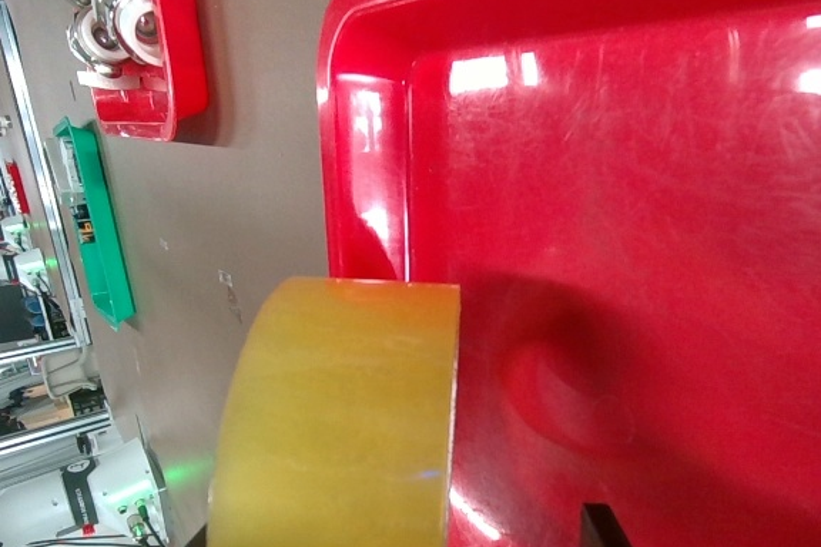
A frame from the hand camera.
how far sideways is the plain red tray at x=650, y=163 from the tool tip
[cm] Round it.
6 cm to the right

